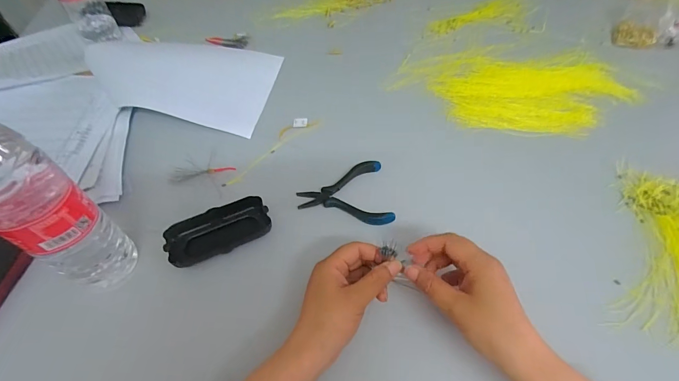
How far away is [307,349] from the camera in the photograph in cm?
26.9

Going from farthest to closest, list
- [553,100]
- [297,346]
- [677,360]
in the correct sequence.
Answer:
[553,100]
[677,360]
[297,346]

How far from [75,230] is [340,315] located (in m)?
0.236

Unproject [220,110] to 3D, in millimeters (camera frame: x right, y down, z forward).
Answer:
(-182, -122, 514)

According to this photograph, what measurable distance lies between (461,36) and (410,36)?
101mm

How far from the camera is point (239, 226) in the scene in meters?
0.387

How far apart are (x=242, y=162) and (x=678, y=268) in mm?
531

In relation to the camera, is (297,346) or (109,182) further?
(109,182)

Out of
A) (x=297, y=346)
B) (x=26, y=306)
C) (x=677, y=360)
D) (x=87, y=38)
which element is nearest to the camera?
(x=297, y=346)

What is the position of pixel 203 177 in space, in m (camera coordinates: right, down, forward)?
(-0.175, -0.017, 0.433)

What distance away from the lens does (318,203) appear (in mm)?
418

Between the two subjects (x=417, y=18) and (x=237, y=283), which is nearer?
(x=237, y=283)

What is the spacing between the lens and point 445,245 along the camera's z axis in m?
0.302

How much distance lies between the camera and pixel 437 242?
30.7cm

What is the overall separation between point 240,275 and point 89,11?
0.557m

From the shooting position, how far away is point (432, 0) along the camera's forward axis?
72.6cm

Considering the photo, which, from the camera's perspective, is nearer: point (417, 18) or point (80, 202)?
point (80, 202)

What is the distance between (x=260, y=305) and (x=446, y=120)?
0.372 meters

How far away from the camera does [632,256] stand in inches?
15.09

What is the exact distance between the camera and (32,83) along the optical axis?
52.0cm

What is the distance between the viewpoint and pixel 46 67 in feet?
1.813

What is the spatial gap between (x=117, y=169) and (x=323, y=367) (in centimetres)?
35.9

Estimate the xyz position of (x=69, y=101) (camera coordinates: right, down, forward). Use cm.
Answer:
(-39.8, -13.1, 49.4)
